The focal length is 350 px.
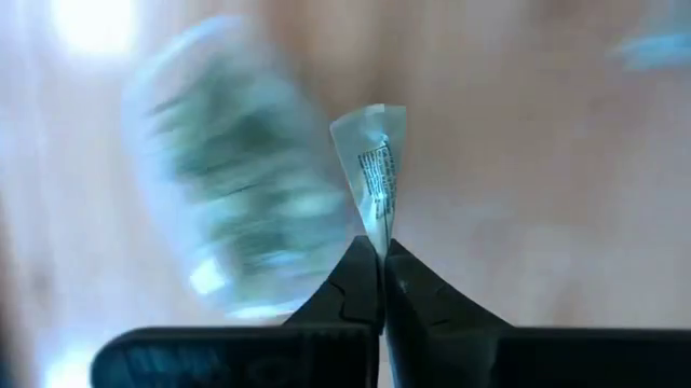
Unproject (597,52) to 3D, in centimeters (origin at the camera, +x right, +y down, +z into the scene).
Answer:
(11.0, -6.4, 15.2)

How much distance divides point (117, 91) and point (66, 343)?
0.811ft

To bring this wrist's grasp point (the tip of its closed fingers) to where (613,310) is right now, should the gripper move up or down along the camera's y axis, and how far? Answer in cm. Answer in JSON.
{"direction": "down", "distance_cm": 3.7}

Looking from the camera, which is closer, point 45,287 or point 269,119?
point 269,119

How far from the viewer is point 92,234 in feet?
0.930

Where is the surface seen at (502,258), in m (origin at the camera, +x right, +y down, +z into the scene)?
(0.081, 0.032, 0.182)

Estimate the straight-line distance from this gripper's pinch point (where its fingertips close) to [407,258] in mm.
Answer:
18

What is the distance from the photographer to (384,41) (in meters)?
0.181

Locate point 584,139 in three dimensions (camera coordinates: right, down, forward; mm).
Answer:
(109, -27, 160)

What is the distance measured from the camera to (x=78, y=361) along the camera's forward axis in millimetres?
324

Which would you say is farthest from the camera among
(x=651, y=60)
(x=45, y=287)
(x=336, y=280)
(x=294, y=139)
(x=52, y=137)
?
(x=45, y=287)

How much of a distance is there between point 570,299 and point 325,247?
132 millimetres

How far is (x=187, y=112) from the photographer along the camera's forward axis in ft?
0.727

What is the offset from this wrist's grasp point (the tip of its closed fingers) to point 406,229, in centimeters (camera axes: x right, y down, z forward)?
(2.3, -0.2, 8.7)

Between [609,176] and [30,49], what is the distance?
0.392m

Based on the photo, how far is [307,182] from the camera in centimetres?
20.4

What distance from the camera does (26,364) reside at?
0.351 metres

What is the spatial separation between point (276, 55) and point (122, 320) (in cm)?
25.5

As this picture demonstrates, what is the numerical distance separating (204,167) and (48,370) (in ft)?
0.998

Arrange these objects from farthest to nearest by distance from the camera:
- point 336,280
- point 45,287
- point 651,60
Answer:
1. point 45,287
2. point 651,60
3. point 336,280

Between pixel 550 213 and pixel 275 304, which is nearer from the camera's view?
pixel 550 213

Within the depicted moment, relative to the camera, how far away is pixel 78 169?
0.901 ft

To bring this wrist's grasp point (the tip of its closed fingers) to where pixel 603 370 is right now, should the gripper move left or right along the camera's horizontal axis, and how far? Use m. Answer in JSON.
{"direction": "right", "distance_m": 0.017}

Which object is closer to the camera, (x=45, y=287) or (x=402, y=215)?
(x=402, y=215)

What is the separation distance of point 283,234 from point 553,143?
15.1 centimetres

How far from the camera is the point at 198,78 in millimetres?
217

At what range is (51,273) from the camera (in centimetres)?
31.1
